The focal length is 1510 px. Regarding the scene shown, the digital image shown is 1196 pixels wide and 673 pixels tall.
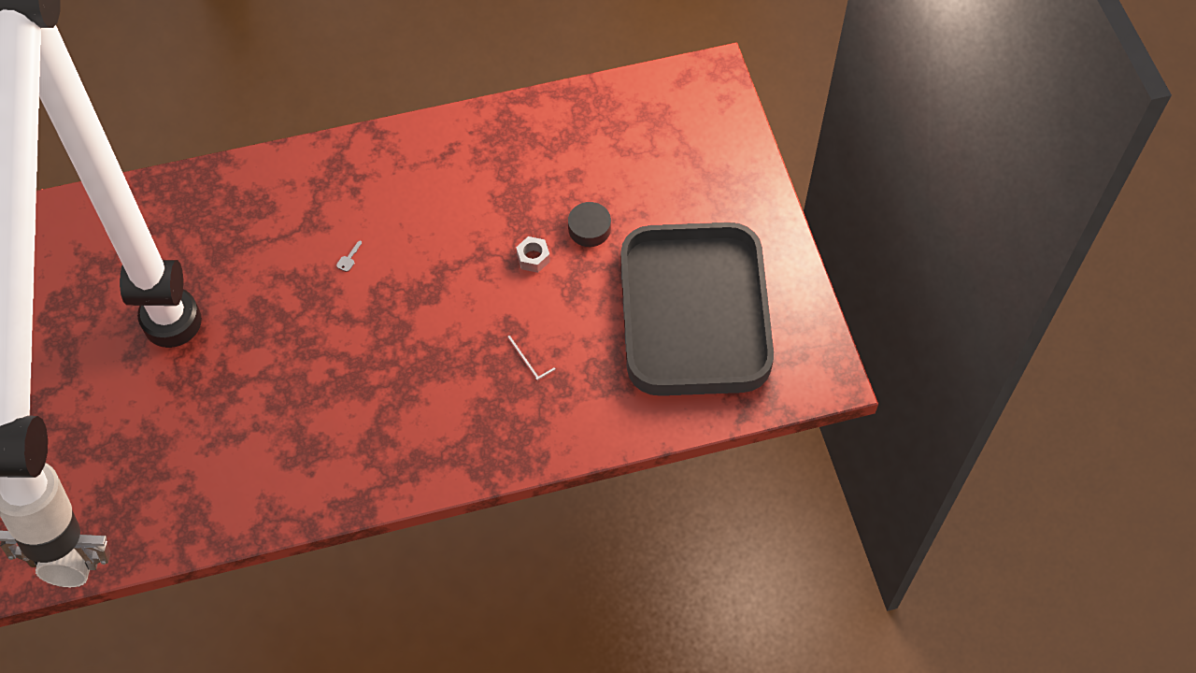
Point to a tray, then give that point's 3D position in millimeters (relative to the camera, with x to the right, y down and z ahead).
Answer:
[695,309], at (124, -34, 1922)

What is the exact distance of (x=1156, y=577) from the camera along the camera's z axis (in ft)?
8.854

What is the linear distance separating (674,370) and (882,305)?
0.542 m

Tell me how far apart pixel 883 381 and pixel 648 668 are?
667mm

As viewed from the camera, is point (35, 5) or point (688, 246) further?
point (688, 246)

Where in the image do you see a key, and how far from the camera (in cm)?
(348,260), 195.9 cm

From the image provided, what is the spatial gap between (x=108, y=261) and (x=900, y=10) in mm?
1074

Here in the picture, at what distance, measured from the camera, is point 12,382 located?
1358 millimetres

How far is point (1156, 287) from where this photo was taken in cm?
298.5

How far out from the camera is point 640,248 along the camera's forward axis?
1.966 metres

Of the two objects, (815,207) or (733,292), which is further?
(815,207)

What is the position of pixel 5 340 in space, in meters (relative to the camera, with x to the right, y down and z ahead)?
(-0.533, 0.004, 1.358)

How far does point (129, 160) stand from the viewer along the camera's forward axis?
3.140 m

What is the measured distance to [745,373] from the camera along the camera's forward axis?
187.8 cm

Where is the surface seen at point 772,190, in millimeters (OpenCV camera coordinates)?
(232, -195, 2012)

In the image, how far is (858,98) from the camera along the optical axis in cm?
218.6

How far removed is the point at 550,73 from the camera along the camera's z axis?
3244 mm

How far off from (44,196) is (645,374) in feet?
2.757
